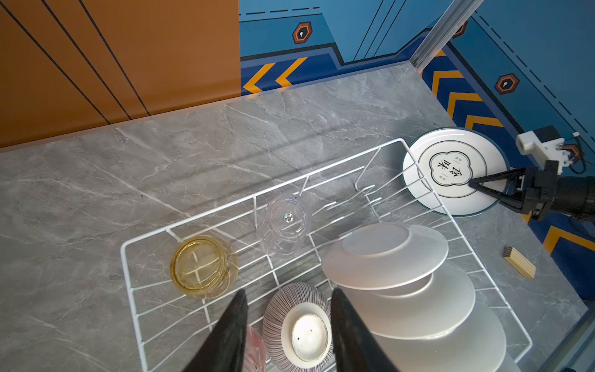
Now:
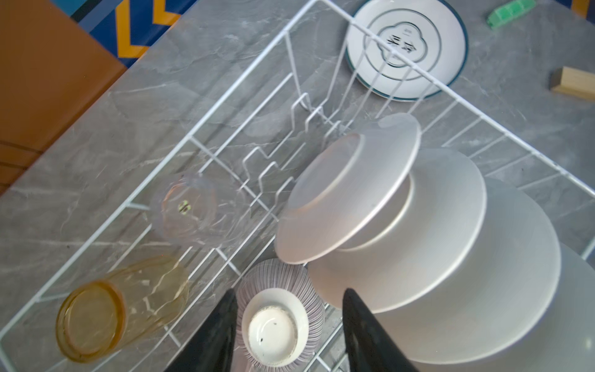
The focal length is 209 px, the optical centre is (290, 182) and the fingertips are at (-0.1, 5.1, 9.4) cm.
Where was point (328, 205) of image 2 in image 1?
[374, 262]
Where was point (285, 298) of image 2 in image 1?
[322, 314]
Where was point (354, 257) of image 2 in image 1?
[381, 301]
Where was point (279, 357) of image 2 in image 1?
[309, 356]
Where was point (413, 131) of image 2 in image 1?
[447, 246]
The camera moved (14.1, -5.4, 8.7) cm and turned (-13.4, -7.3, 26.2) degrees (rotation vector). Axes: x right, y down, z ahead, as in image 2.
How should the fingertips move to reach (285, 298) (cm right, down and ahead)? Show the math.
Match in image 1: (322, 314)
Lens distortion: small
Corrected for the turn = (322, 314) rotated by (13.4, 7.3, -26.2) degrees = (387, 228)
Disparity in x = 387 − 285 = 102 px
Pixels from centre = 387 − 290 = 97 px
Depth = (focal length × move right − pixels from centre × move ahead) ÷ disparity = (209 × 14.1 − 97 × 8.7) ÷ 102 = (2946.9 − 843.9) ÷ 102 = 2103 ÷ 102 = 20.6 cm
Right of the camera ≈ -0.5 cm
Down from the camera ≈ 10.6 cm
Offset = (right, down, depth) − fingertips = (-0.5, 10.6, 20.6) − (-0.1, 5.1, 9.4) = (-0.4, 5.5, 11.2) cm
Between the fingers? no
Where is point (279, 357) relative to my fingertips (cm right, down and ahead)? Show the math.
Match in image 1: (309, 356)
Lens distortion: small
Corrected for the turn = (309, 356) rotated by (13.4, 7.3, -26.2) degrees = (389, 264)
Disparity in x = 389 − 279 = 110 px
Pixels from centre = 389 − 290 = 99 px
Depth = (focal length × move right − pixels from centre × move ahead) ÷ disparity = (209 × 14.1 − 99 × 8.7) ÷ 110 = (2946.9 − 861.3) ÷ 110 = 2085.6 ÷ 110 = 19.0 cm
Right of the camera ≈ -1.0 cm
Down from the camera ≈ 14.9 cm
Offset = (right, down, depth) − fingertips = (-1.0, 14.9, 19.0) − (-0.1, 5.1, 9.4) = (-0.9, 9.8, 9.6) cm
Between the fingers? no
